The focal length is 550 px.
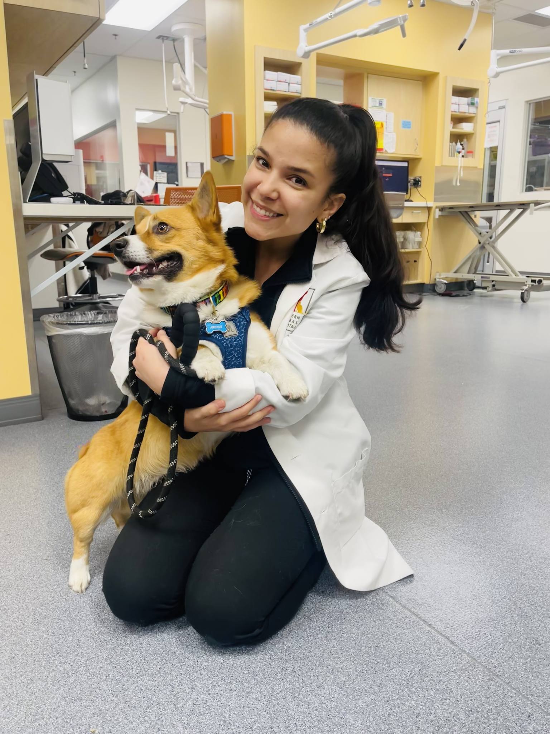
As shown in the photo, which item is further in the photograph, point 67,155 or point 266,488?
point 67,155

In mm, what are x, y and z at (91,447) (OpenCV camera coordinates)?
(-417, 182, 1241)

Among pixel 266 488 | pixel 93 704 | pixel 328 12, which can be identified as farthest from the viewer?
pixel 328 12

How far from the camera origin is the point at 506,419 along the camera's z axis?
7.79 ft

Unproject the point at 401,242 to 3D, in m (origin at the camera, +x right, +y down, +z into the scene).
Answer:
(1.56, -1.53, 6.73)

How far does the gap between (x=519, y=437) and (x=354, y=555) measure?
1.27 meters

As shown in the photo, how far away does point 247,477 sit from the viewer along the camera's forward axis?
4.34 ft

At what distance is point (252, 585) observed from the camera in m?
1.03

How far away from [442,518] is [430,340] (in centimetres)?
260

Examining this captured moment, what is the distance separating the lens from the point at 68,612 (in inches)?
45.7

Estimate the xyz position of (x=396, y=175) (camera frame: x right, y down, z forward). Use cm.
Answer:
(143, -224, 643)

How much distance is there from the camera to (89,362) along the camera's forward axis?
2334 millimetres

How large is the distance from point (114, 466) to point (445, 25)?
692 centimetres

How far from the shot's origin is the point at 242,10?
512 centimetres

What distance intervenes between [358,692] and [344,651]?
0.35 ft

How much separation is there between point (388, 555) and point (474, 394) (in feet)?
5.52

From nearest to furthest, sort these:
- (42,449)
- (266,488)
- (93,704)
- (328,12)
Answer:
(93,704) → (266,488) → (42,449) → (328,12)

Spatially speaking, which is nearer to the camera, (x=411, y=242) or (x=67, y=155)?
(x=67, y=155)

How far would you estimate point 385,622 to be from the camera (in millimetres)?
1126

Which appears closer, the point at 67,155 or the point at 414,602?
the point at 414,602

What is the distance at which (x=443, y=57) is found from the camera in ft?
20.8

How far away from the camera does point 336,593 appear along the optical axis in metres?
1.23

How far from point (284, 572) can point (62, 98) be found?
7.94 feet
